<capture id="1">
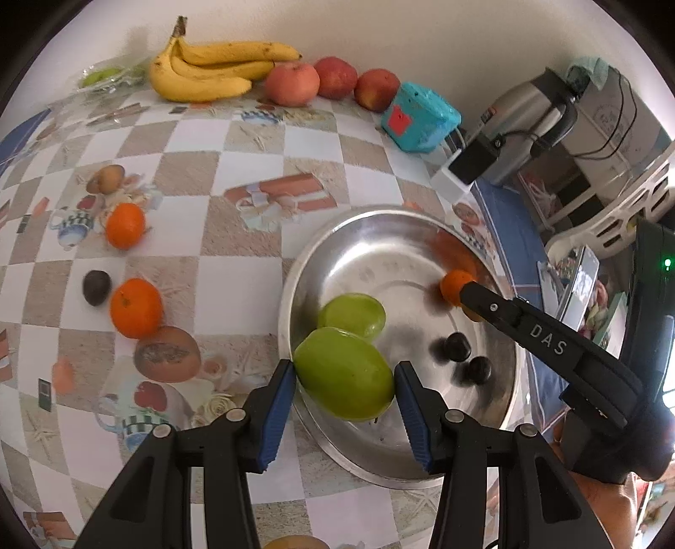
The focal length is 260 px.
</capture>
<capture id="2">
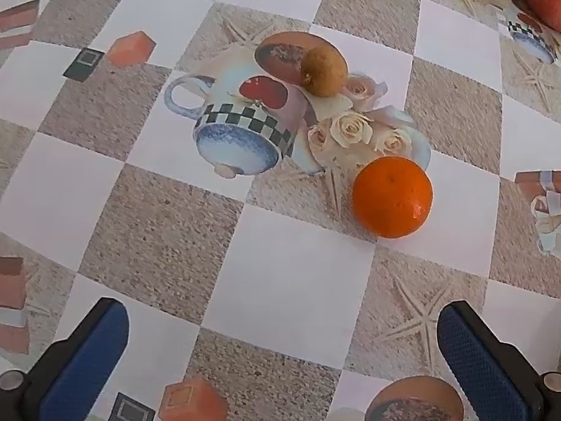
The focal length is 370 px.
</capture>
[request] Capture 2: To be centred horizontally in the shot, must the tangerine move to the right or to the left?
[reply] left
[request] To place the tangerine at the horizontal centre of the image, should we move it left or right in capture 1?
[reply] right
